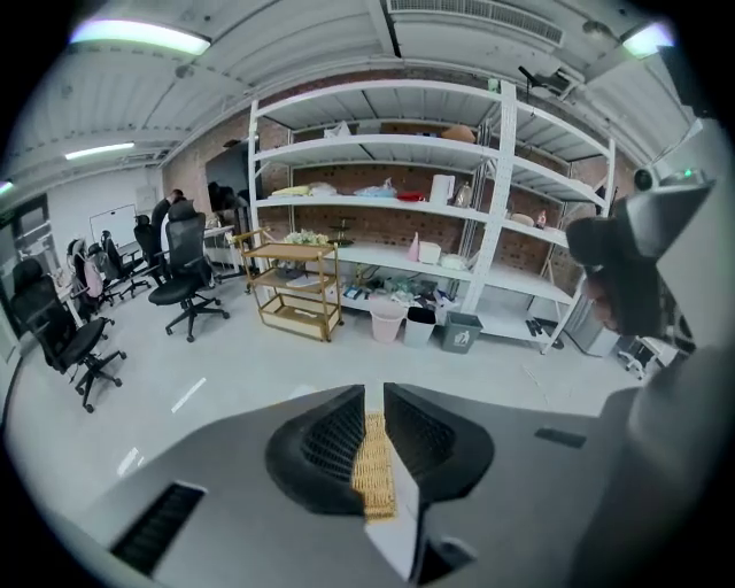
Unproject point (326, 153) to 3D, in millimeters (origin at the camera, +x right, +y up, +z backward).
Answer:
(-365, 1195, -1167)

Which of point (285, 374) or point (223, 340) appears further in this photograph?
point (223, 340)

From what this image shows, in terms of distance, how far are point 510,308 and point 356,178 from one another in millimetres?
2146

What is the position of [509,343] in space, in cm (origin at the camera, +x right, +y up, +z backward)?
(133.5, -45.4, -137.3)

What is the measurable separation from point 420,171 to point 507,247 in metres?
1.15

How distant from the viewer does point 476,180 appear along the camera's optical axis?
1224 millimetres

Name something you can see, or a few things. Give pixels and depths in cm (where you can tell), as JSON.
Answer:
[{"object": "wooden cart", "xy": [292, 287], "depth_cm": 109.6}, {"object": "basket", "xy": [373, 465]}]

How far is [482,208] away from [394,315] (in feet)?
4.38

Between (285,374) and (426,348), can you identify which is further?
(426,348)

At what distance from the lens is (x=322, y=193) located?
1.42 m

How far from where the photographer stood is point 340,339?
4.414 feet

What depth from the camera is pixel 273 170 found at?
168.1 cm

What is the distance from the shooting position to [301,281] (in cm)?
114.5

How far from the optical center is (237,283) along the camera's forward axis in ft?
6.74

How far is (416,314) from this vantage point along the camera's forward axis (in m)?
1.36

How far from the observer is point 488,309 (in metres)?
1.54

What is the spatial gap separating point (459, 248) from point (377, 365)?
1.33 metres

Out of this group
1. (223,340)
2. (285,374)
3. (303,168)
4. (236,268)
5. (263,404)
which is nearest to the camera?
(263,404)
